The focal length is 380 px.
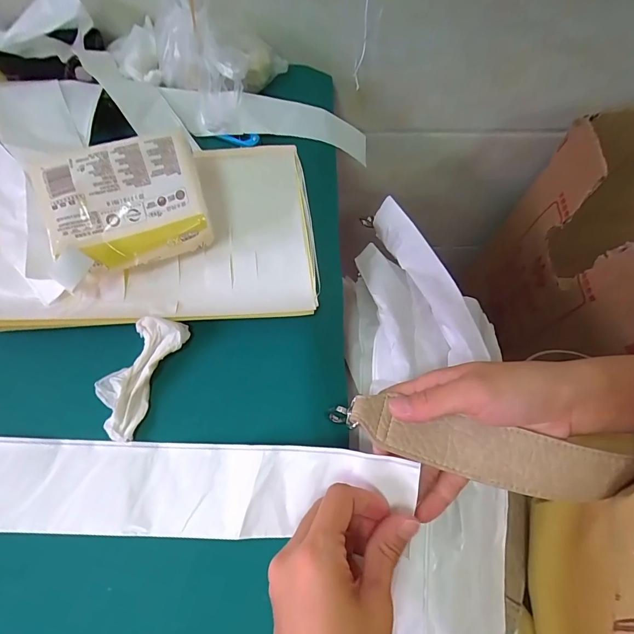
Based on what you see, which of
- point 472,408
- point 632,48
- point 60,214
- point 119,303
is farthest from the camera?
point 632,48

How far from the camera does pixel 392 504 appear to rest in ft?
0.826

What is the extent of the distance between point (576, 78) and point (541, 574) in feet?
1.956

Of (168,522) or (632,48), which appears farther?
(632,48)

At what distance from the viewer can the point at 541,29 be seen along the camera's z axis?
1.235 feet

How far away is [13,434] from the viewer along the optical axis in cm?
28.5

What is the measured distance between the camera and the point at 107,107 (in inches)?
15.11

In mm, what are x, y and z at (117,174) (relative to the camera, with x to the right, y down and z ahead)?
(-159, -114, 304)

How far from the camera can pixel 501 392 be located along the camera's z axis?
22.5cm

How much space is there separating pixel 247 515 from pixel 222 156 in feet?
1.038

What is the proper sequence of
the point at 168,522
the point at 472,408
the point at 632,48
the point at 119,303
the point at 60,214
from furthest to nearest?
the point at 632,48, the point at 119,303, the point at 60,214, the point at 168,522, the point at 472,408

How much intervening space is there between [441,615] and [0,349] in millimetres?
379

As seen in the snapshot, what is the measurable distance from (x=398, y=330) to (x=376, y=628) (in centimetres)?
20.6

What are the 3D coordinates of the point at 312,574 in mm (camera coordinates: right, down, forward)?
(-2, 127, 188)

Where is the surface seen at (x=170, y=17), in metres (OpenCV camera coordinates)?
(-0.149, -0.305, 0.388)

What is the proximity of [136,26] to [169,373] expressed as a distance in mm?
396

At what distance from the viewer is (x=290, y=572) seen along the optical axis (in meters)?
0.196

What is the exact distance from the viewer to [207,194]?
1.156ft

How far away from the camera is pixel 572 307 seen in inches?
19.53

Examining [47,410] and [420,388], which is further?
[47,410]

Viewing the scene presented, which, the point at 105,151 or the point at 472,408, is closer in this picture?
the point at 472,408

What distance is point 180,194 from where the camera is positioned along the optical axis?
12.14 inches

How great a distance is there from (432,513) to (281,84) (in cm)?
44.7
